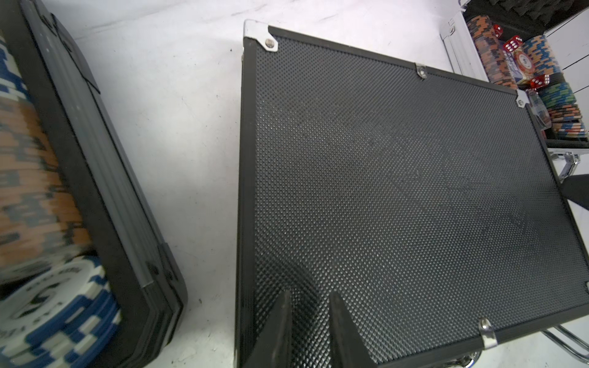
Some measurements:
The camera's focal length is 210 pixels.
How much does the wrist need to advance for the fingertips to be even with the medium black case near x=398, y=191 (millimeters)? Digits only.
57
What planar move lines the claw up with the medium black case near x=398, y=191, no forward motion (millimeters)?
right by 65, up by 23
